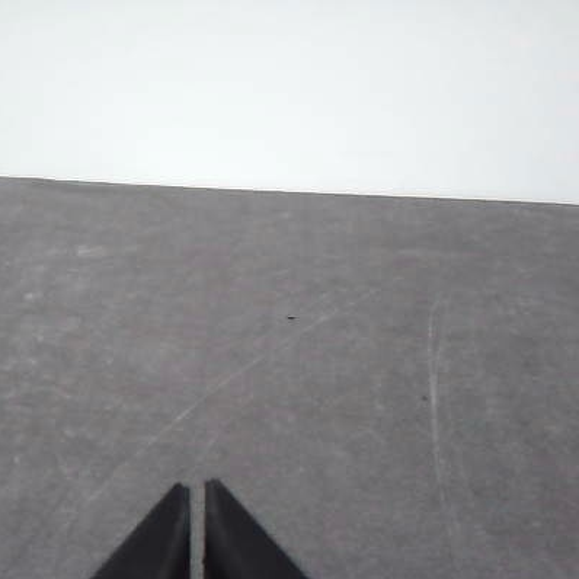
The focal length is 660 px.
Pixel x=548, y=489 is 0 millimetres above the table.
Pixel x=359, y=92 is 102 millimetres above the table.
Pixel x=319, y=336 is 0 millimetres above the table.
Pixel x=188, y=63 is 123 millimetres above the table.
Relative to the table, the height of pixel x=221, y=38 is 146 millimetres.
